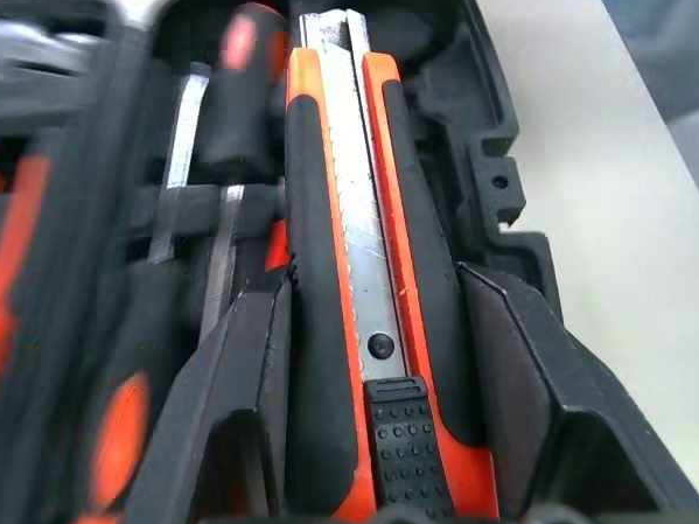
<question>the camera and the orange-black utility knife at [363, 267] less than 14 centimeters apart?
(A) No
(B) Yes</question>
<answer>(B) Yes</answer>
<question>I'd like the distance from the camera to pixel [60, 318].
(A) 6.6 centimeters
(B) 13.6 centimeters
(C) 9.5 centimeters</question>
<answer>(B) 13.6 centimeters</answer>
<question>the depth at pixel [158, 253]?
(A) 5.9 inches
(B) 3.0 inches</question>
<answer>(A) 5.9 inches</answer>
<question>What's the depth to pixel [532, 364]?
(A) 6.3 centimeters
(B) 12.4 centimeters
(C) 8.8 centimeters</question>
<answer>(A) 6.3 centimeters</answer>
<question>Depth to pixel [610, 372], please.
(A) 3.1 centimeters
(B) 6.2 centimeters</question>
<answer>(B) 6.2 centimeters</answer>
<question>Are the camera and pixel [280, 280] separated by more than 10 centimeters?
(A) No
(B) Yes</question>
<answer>(A) No</answer>
